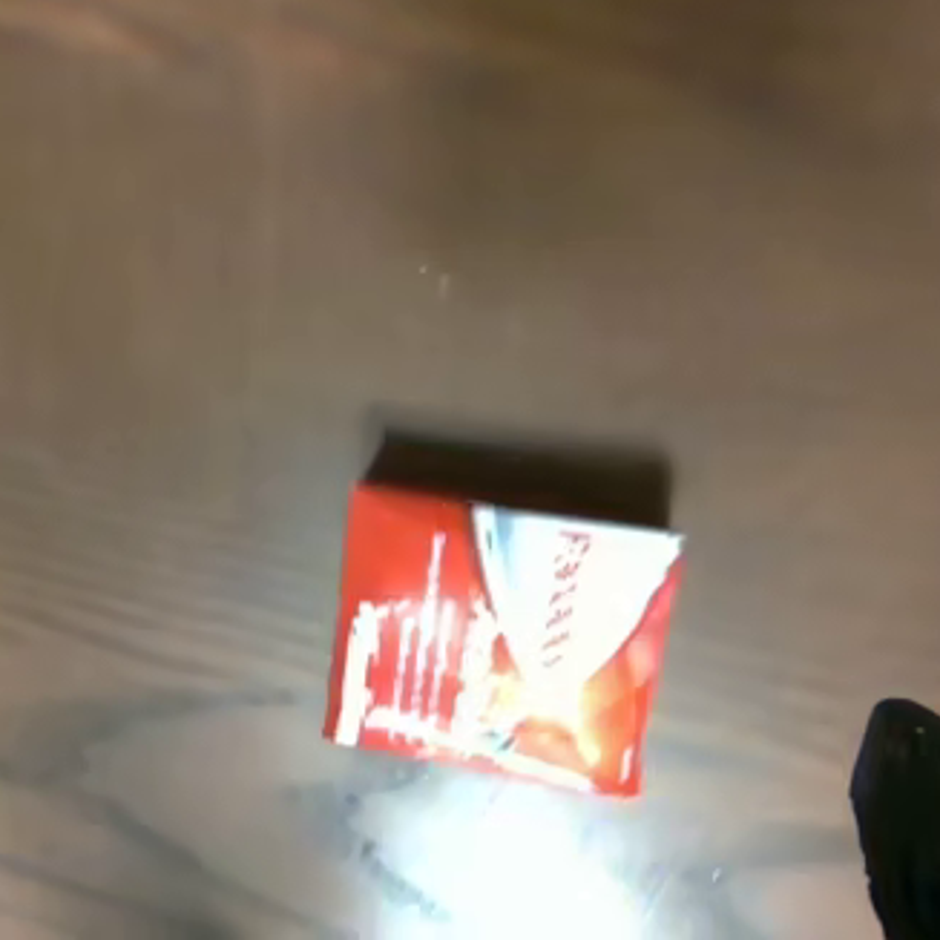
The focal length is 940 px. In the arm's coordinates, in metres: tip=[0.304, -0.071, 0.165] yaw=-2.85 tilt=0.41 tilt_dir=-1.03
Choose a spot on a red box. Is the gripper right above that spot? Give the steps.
Red box: pixel (507, 605)
Where the gripper would land: (443, 523)
Gap right in the picture ≈ 0.017 m
Gap up in the picture ≈ -0.021 m
Picture right, in the arm's axes = (cos(yaw), sin(yaw)) = (cos(-2.85), sin(-2.85)) = (-0.958, -0.287)
Picture up, in the arm's axes = (-sin(yaw), cos(yaw)) = (0.287, -0.958)
Move = gap right × picture right + gap up × picture up = 0.017 × (-0.958, -0.287) + (-0.021) × (0.287, -0.958) = (-0.022, 0.015) m
Goal = tip + move = (0.304, -0.071) + (-0.022, 0.015) = (0.282, -0.056) m
Length of the move = √((-0.022)² + 0.015²) = 0.027 m
Lined up (within 0.02 m)? 0.027 ≥ 0.02, so no
